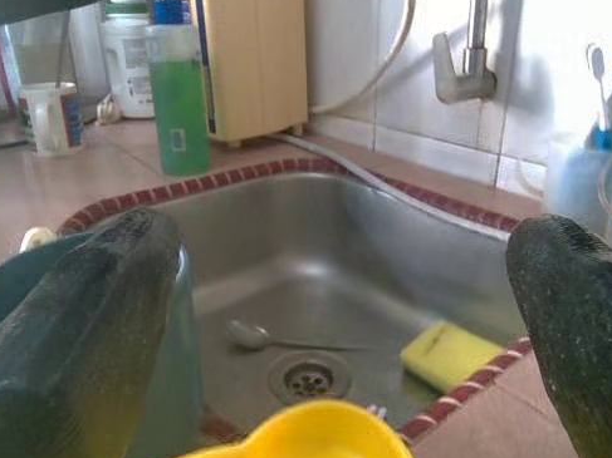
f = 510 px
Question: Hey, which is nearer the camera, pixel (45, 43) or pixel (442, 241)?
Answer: Pixel (442, 241)

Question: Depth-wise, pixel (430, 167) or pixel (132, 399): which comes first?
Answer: Pixel (132, 399)

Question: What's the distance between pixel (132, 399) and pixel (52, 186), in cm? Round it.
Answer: 59cm

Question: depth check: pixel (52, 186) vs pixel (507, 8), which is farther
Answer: Pixel (52, 186)

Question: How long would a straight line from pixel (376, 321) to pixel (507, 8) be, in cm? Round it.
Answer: 37cm

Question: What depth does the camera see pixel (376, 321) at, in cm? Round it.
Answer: 60cm

